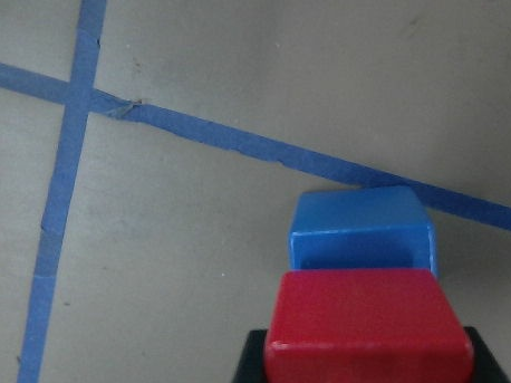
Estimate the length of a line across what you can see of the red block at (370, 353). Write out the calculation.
Real size ≈ 5.0 cm
Opposite edges: (264, 353), (472, 353)
Size in pixels = 472 - 264 = 208 px
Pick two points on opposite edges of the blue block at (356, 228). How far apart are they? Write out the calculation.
Real size ≈ 4.9 cm
Opposite edges: (292, 226), (434, 231)
Size in pixels = sqrt((434 - 292)^2 + (231 - 226)^2) = 142 px
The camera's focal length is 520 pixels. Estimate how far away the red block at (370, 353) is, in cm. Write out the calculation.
Depth = focal length * real size / size in pixels = 520 * 5.0 / 208 = 12.5 cm
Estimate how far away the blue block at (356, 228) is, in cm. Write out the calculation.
Depth = focal length * real size / size in pixels = 520 * 4.9 / 142 = 17.9 cm
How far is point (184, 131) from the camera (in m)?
0.217
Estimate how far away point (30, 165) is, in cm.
22.2
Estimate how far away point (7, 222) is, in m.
0.228
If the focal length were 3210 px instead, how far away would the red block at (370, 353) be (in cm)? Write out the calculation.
Depth = focal length * real size / size in pixels = 3210 * 5.0 / 208 = 77.2 cm
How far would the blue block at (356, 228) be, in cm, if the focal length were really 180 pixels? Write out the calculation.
Depth = focal length * real size / size in pixels = 180 * 4.9 / 142 = 6.2 cm
